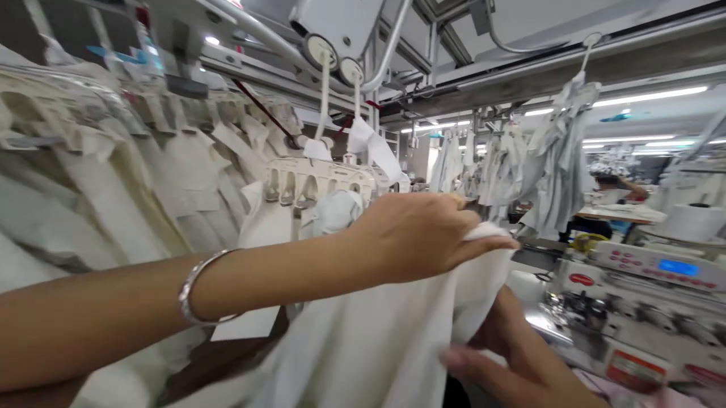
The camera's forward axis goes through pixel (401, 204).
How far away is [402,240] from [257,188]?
428 millimetres

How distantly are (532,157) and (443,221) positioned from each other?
4.511 ft

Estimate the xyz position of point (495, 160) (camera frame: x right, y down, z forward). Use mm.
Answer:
(1050, -650, 2023)

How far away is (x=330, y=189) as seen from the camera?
1.177 feet

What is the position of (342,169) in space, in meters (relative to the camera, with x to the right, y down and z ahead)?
(-0.110, -0.087, 0.336)

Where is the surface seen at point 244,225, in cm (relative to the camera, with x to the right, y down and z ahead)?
(-38.5, 6.9, 44.1)

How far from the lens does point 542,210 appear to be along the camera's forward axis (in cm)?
125.4

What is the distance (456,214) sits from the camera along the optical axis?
0.119 metres

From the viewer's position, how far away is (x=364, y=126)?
0.351 metres

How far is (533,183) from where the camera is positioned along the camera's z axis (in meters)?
1.335

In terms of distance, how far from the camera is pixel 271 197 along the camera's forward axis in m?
0.432

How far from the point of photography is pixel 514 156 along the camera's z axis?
62.76 inches

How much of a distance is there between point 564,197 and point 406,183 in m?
1.290

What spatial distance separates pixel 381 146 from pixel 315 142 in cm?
12.4

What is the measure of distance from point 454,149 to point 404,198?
6.186 ft

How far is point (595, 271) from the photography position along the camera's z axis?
0.330 m

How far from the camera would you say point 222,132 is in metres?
0.505
